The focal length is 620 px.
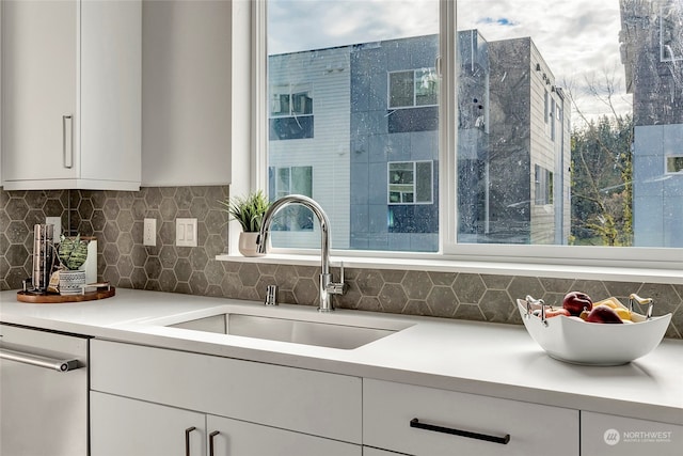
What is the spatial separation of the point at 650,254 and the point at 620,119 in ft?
1.36

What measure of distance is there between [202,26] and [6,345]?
136cm

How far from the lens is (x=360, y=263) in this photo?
208 centimetres

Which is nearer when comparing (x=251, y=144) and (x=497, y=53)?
(x=497, y=53)

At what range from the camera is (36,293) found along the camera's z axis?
232 cm

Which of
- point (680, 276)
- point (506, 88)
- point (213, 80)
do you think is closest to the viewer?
point (680, 276)

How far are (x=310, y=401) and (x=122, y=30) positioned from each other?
178cm

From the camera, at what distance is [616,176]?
1873mm

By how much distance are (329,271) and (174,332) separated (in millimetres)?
568

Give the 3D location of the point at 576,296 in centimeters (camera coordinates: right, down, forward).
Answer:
(55, 16, 145)

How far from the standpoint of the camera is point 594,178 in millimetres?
1904

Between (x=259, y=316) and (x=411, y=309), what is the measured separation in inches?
21.1

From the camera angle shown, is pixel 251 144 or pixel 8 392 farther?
pixel 251 144

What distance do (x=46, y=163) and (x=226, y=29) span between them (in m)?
0.86

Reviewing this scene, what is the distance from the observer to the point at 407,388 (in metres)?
1.33

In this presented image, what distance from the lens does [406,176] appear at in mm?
2211

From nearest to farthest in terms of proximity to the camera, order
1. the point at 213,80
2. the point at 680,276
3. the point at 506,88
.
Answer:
the point at 680,276 → the point at 506,88 → the point at 213,80

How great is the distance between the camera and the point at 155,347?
171 centimetres

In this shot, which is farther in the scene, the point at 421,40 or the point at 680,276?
the point at 421,40

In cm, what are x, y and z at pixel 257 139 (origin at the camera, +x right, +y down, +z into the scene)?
(-34, -36, 251)

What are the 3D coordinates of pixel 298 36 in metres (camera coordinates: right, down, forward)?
(-0.17, -0.76, 2.47)

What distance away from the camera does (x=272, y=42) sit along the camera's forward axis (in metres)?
2.52

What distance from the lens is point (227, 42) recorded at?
7.81 ft
